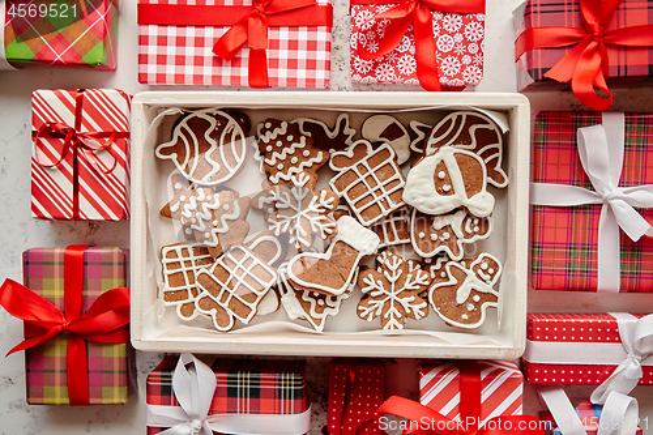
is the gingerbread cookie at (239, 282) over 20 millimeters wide yes
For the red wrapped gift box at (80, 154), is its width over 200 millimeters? no
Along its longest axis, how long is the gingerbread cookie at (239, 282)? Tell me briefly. Best guess, 91 millimeters.
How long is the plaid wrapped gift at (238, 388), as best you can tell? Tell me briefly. Around 148 millimeters long.
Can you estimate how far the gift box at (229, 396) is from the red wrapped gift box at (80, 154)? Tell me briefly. It's about 268 millimeters.
